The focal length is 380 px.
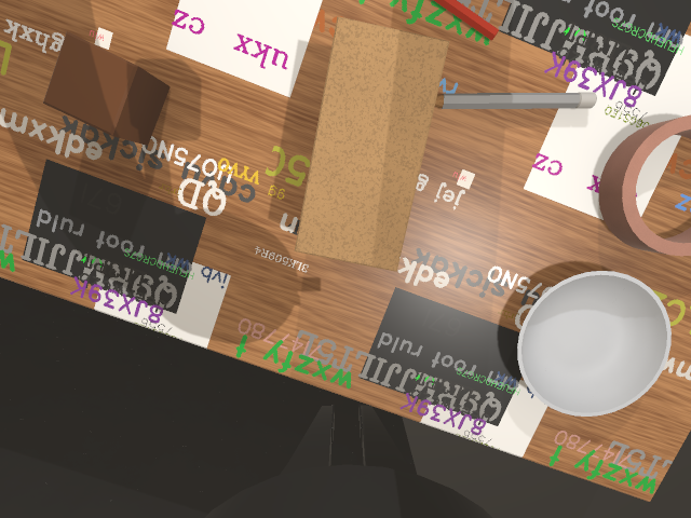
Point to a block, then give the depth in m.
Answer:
(105, 91), 0.223 m

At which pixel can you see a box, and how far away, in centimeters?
(369, 142), 19.5 centimeters

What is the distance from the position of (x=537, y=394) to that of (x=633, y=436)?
0.108m

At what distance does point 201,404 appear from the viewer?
2.475 ft

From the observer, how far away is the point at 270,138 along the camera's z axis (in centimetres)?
27.0

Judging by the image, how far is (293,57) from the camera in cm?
26.2

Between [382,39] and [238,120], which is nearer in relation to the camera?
[382,39]

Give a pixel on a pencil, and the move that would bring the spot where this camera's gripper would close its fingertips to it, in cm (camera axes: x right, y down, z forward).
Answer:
(516, 100), offset (11.7, -17.7, 8.8)

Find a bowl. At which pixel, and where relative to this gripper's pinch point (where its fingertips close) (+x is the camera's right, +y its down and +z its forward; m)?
(594, 343), offset (0.192, -0.003, 0.121)

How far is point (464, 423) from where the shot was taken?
306 mm

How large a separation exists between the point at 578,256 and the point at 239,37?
293 millimetres

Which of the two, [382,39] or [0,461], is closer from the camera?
[382,39]

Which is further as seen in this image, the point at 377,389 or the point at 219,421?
the point at 219,421

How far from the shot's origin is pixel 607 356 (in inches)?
11.52

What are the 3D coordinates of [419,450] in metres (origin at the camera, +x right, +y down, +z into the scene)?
(0.246, 0.639, 1.251)

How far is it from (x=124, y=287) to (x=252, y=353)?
109mm

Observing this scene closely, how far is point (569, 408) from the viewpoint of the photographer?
0.282m

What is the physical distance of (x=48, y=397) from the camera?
0.629 meters

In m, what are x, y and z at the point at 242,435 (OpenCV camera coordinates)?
(-0.195, 0.334, 0.711)

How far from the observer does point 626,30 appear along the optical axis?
259 mm

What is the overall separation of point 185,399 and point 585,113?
788 millimetres
